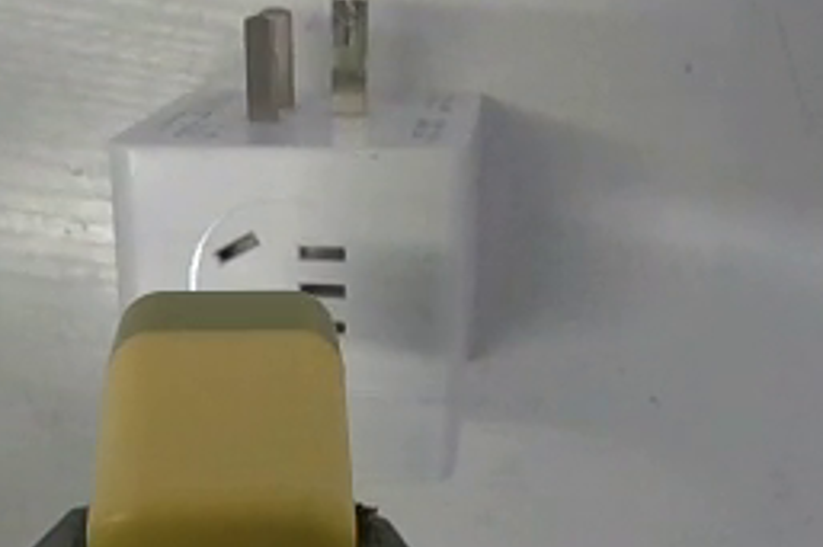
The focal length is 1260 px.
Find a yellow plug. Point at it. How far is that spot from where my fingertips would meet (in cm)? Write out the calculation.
Where the fingertips would meet: at (230, 542), depth: about 14.9 cm
Yellow plug: at (225, 503), depth: about 11.9 cm
Ahead = object depth - fingertip depth = 11.9 - 14.9 = -3.0 cm
Right of the fingertips: about 0.1 cm
Down from the fingertips: about -0.7 cm
Total distance = sqrt(ahead^2 + right^2 + down^2) = sqrt((-3.0)^2 + 0.1^2 + (-0.7)^2) = 3.1 cm
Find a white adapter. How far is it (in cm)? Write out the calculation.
Pixel: (337, 193)
Opposite edges: (116, 225), (474, 242)
Size in pixels = sqrt((474 - 116)^2 + (242 - 225)^2) = 358 px
Real size: about 5.9 cm
Distance = focal length * real size / size in pixels = 1260 * 5.9 / 358 = 20.8 cm
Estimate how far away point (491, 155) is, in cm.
25.1
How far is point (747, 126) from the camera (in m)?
0.240
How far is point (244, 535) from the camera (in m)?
0.119
